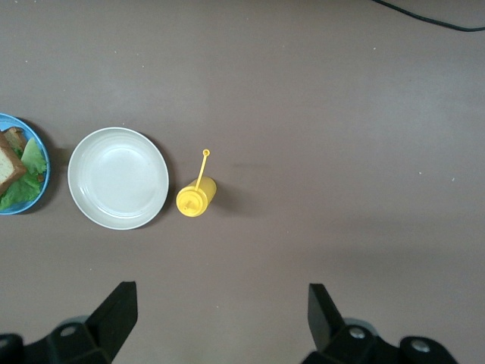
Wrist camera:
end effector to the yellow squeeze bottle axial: 26 cm
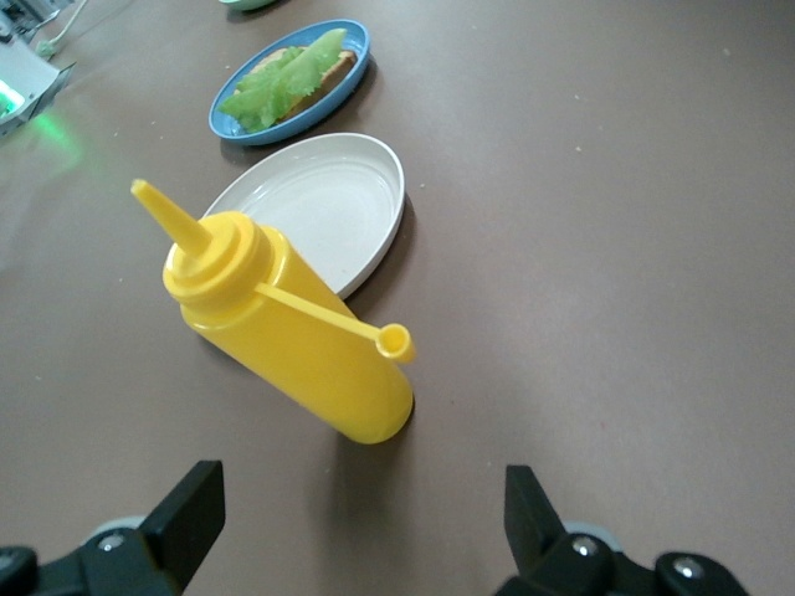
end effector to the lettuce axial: 35 cm
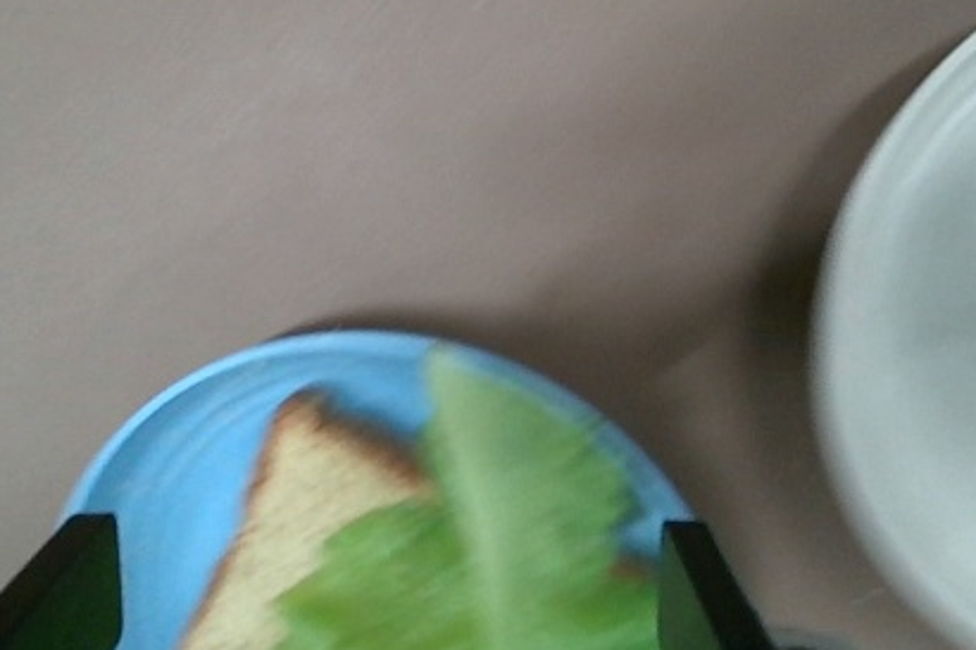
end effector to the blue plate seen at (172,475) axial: 11 cm
